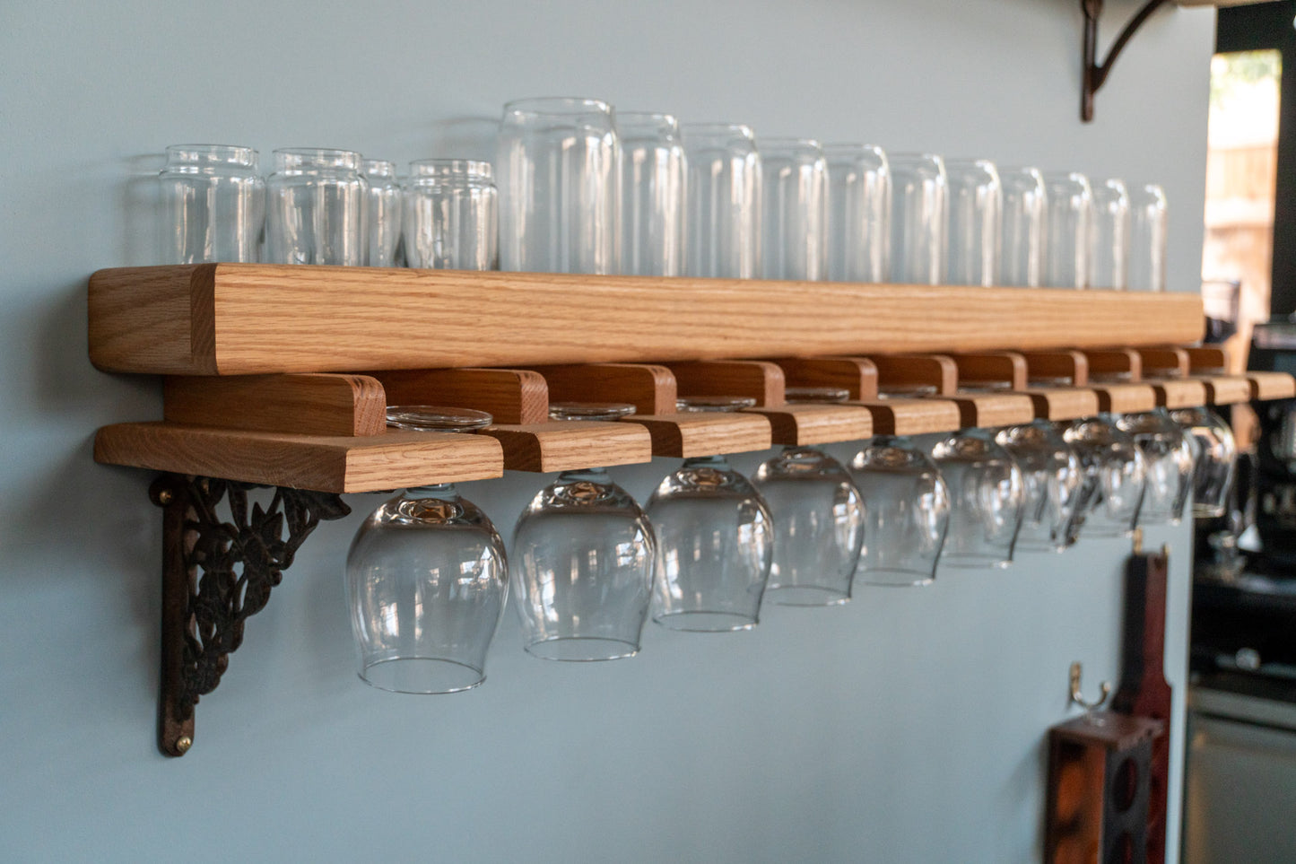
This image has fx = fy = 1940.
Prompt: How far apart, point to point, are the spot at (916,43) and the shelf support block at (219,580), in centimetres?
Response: I'd say 89 cm.

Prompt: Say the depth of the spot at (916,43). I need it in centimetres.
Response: I'd say 176 cm.

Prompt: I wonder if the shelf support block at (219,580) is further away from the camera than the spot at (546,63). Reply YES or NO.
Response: NO

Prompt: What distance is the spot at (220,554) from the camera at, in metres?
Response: Estimated at 1.18 m.

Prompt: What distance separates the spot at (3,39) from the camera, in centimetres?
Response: Approximately 112 cm.

